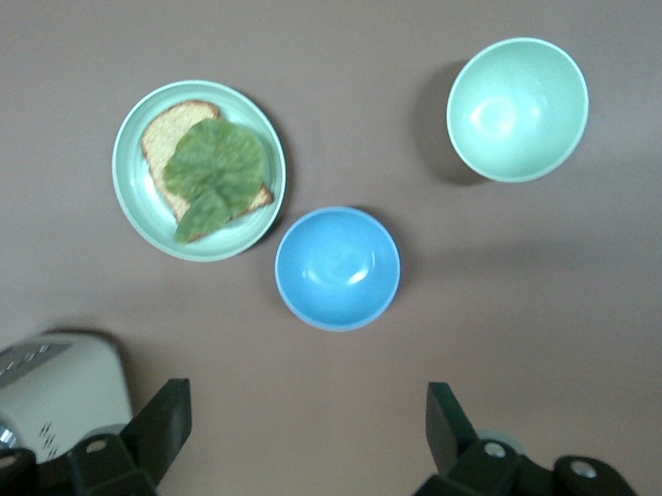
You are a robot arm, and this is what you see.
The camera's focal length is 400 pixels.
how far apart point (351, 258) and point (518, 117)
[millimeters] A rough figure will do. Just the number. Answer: 240
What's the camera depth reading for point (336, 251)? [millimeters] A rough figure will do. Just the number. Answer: 472
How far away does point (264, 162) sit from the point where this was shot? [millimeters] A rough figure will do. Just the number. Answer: 460
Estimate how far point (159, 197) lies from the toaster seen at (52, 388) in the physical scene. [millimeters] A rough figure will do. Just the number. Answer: 230
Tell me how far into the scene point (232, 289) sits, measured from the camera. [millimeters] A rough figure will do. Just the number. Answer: 501
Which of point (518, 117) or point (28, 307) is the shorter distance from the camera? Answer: point (518, 117)
